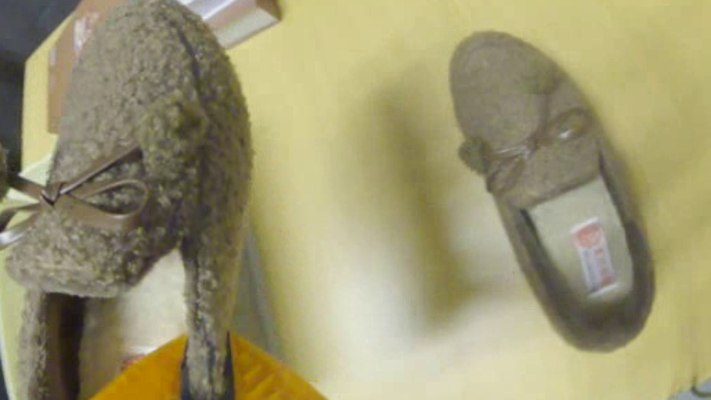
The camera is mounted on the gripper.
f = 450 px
**How far is the spot at (259, 183) from where the picture was taken?**
around 418 millimetres

**Is the spot at (72, 54) set back farther from the camera than the spot at (558, 11)? True or false?**
true

**I want the one farther from the camera, the spot at (541, 85) or the spot at (386, 382).**
the spot at (386, 382)

**So how far away from us is the spot at (252, 391) in this picture?**
around 111 millimetres

**What is the direct line distance between the spot at (446, 85) and the spot at (386, 382)?**
around 270 millimetres

**What's the z-distance of the spot at (446, 85) from the camera?**
around 348 millimetres

